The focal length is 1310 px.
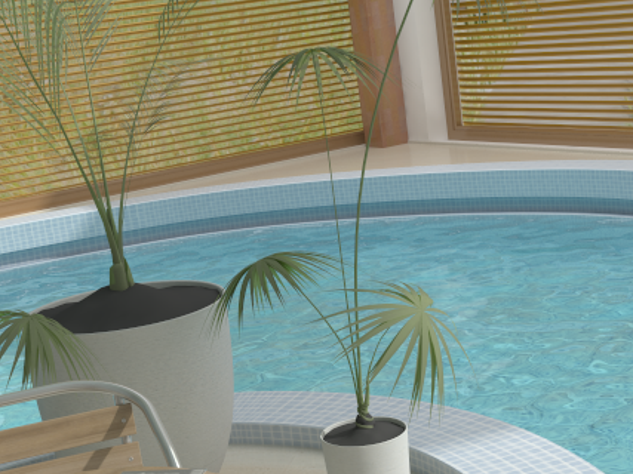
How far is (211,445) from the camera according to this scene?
412 cm

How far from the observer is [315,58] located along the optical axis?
379 cm

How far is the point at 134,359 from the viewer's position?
12.8 feet

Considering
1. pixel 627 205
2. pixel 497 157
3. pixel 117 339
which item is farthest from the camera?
pixel 497 157

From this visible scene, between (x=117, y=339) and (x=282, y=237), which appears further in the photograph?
(x=282, y=237)

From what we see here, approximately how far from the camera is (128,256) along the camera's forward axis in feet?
32.8

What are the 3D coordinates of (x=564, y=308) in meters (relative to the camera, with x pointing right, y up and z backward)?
(1.30, -0.38, -6.95)

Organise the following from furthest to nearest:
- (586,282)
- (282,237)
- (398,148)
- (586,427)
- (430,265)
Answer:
(398,148)
(282,237)
(430,265)
(586,282)
(586,427)

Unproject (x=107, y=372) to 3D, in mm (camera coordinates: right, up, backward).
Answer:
(-623, -404, -3912)

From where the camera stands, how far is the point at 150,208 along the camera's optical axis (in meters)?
10.4

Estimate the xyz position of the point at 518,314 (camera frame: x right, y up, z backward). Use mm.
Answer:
(1062, -410, -6950)

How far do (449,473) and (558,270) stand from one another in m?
3.95

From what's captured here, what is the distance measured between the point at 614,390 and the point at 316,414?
1539mm

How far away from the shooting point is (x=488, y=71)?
12100mm

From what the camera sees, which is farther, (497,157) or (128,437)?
(497,157)

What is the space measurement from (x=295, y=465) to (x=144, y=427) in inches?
26.6

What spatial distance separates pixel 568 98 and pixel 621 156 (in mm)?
7238

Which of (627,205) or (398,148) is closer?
(627,205)

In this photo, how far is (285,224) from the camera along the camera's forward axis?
10.5 metres

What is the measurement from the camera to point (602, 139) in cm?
1065

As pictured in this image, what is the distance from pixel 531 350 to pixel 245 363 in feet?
4.73

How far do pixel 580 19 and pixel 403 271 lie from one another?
374 centimetres

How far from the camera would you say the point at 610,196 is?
9147 millimetres
